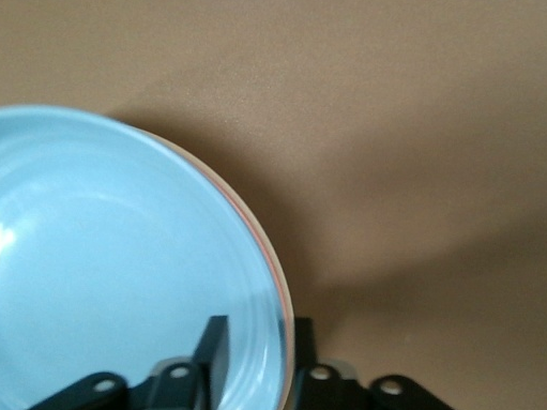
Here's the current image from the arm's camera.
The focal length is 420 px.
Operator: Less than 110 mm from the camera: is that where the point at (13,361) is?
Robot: Nope
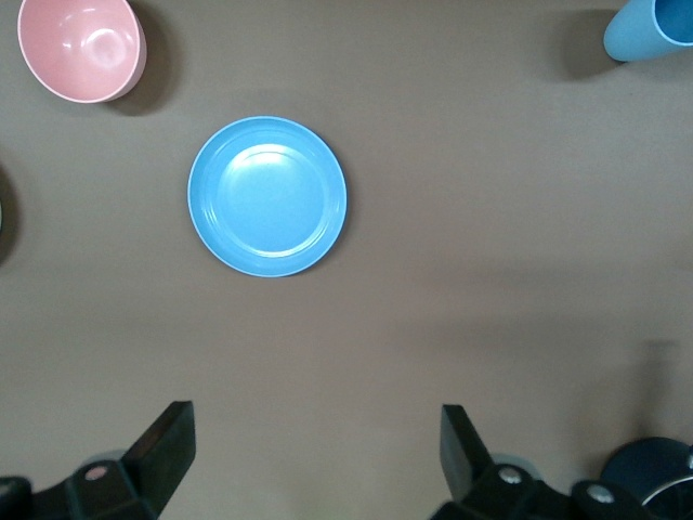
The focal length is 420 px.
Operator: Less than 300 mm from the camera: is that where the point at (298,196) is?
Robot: Nope
